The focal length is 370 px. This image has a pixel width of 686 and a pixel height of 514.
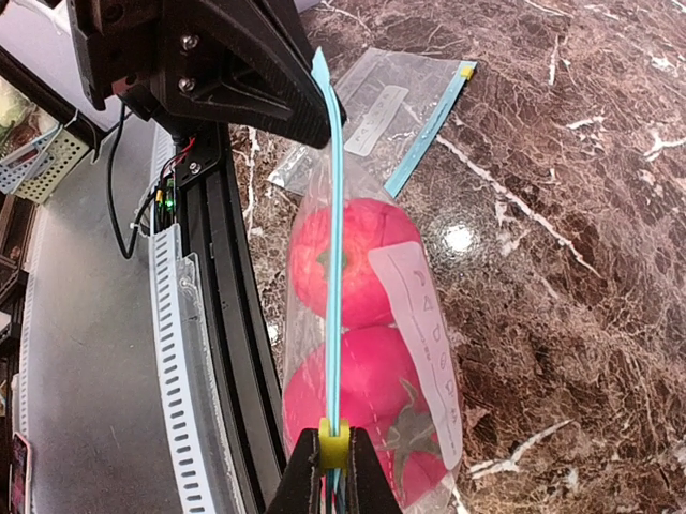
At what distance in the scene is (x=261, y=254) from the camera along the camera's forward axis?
0.320 metres

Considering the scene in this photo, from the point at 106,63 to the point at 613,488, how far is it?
1.108ft

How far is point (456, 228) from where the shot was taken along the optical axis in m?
0.259

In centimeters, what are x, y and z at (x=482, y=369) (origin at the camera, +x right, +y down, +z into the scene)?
(9.6, 7.2, 21.4)

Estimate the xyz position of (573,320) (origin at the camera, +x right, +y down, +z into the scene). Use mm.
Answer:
(156, 41, 201)

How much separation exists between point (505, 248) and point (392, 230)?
0.428ft

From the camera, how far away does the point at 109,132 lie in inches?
23.41

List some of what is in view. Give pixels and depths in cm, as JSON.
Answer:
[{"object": "small yellow slider", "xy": [333, 447], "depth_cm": 8.4}]

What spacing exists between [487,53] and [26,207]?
98.9cm

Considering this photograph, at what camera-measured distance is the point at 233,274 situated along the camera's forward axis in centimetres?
32.1

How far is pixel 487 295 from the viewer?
0.759 feet

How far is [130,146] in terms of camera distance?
51.9 cm

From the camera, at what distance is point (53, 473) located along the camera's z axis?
1.064 feet

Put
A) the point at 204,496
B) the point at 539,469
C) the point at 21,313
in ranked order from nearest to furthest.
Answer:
the point at 539,469 < the point at 204,496 < the point at 21,313

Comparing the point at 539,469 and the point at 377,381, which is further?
the point at 539,469

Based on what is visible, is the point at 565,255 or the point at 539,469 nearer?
the point at 539,469

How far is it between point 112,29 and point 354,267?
124 mm

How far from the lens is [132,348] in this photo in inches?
13.36
